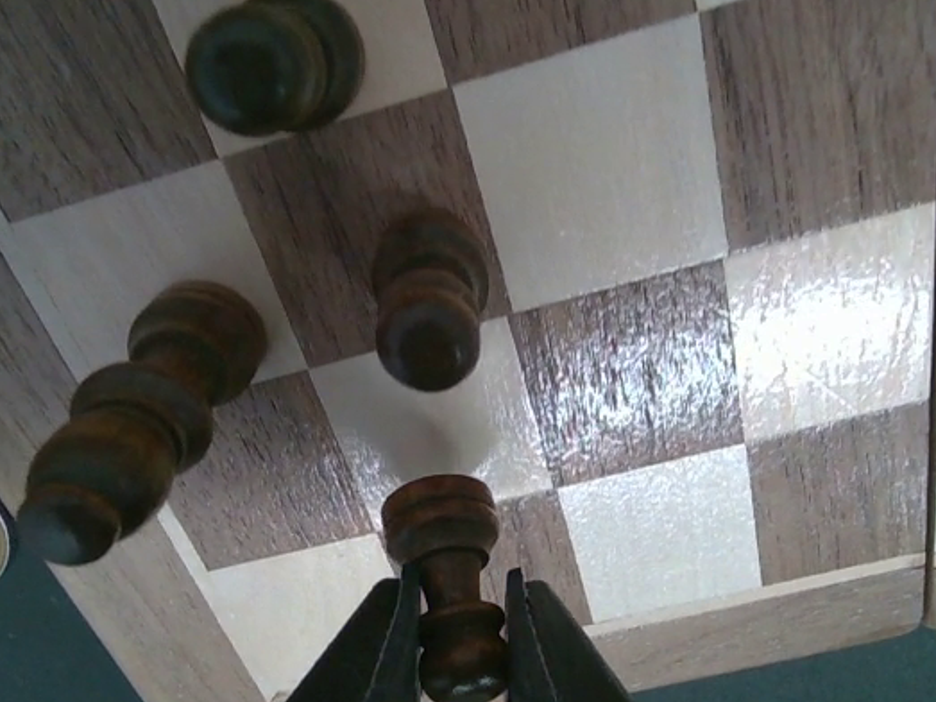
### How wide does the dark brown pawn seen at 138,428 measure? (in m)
Around 0.014 m across.

